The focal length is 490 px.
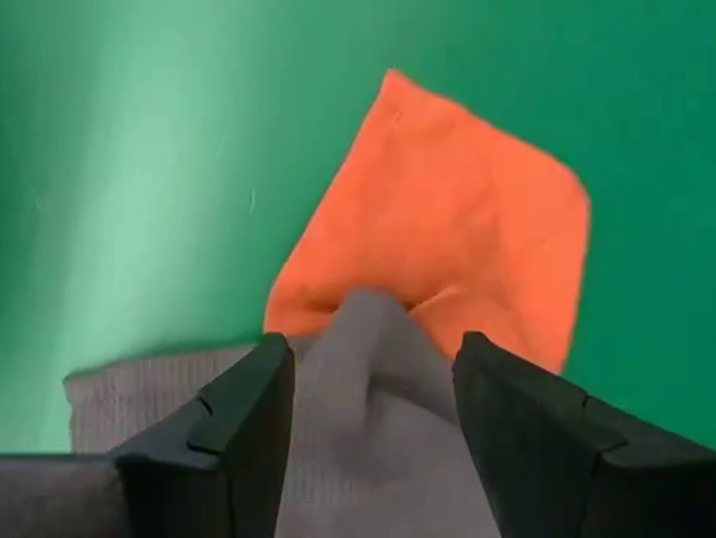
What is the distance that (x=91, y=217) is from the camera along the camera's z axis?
0.654 ft

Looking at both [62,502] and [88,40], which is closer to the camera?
[62,502]

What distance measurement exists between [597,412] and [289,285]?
162 mm

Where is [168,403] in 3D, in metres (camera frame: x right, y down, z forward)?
(-0.081, 0.058, 0.204)

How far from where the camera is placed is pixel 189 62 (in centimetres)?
20.7

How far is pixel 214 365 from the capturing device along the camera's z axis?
20.9cm

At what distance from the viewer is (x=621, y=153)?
257mm

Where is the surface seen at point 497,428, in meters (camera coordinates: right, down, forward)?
(0.023, 0.027, 0.084)

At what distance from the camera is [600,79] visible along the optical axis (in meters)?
0.253

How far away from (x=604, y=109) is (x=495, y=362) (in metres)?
0.216

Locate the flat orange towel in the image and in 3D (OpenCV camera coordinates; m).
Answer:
(445, 237), at (0.041, -0.015, 0.234)

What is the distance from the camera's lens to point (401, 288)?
228 mm

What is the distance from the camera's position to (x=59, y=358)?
0.645 feet

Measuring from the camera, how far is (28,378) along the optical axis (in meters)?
0.194

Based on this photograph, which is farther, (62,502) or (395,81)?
(395,81)

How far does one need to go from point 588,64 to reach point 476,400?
22.4 cm

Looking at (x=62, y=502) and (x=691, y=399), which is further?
(x=691, y=399)

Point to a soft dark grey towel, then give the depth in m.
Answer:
[367, 381], 0.211 m

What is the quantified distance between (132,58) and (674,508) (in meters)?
0.228
